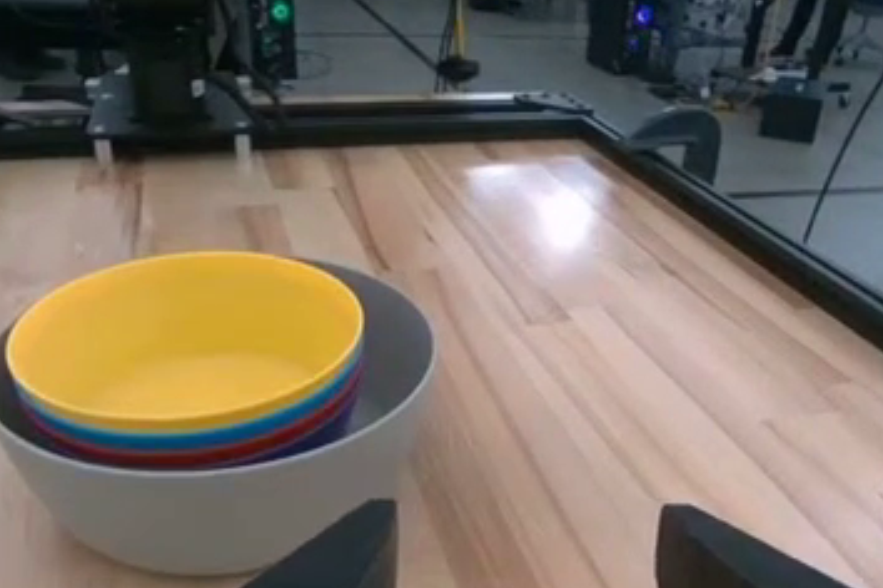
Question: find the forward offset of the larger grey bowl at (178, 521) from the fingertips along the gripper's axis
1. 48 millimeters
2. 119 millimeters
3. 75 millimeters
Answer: 2

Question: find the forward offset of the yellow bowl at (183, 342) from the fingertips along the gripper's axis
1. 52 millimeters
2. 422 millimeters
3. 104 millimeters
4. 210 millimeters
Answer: 4

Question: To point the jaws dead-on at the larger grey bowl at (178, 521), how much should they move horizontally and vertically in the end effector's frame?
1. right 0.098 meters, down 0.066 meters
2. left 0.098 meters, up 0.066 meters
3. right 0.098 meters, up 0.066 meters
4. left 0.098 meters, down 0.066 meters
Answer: 4

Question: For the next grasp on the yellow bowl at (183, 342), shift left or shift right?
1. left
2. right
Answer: 1

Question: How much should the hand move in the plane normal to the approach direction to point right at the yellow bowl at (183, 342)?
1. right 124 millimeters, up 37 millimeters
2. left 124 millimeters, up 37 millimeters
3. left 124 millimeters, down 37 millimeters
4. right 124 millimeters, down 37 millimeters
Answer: 3

